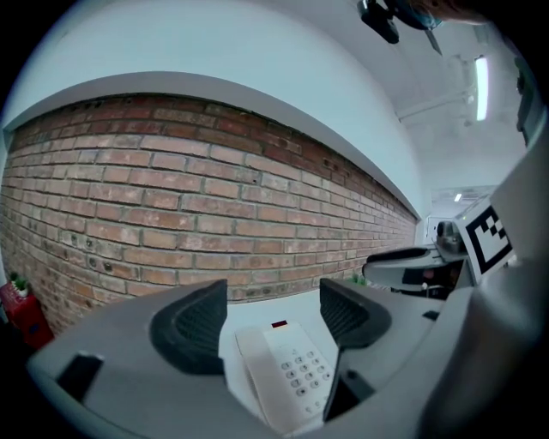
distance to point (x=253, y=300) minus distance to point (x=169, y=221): 0.108 metres
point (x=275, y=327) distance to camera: 0.236 metres
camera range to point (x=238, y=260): 0.400 metres
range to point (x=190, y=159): 0.335 metres
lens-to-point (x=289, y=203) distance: 0.486 metres
